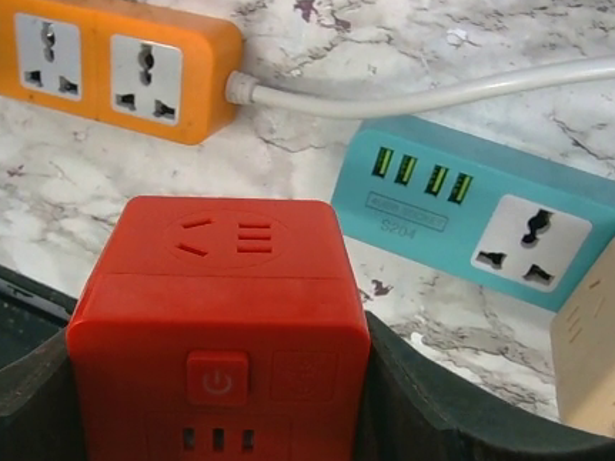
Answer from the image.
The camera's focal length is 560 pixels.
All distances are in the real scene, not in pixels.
Please determine how far apart the spot at (258, 299) and the spot at (411, 87) are. Round it. Tell me briefly.
=> Estimated: 0.16 metres.
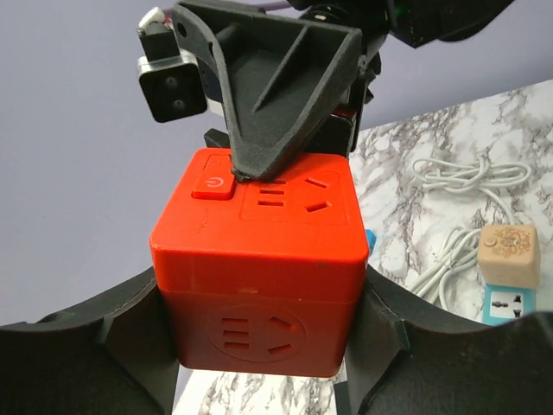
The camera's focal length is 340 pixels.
Please determine how far apart the spot at (362, 312) and the spot at (443, 142) are. Round it. Tell me briefly.
=> Estimated: 0.69 metres.
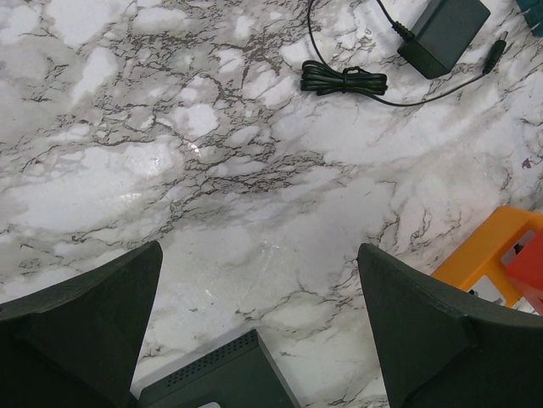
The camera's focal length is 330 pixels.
Please determine how far apart the spot at (483, 119) and the spot at (310, 325) are. Round it. Tell me briefly.
=> Estimated: 0.22 metres.
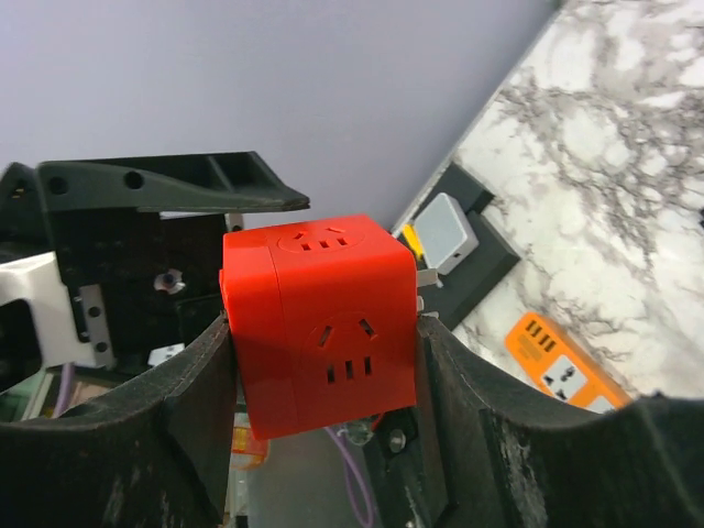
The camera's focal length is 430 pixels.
Please determine how far apart the spot at (523, 322) and the spot at (679, 172) are. Round it. Tell me briefly.
=> Estimated: 0.20 metres.
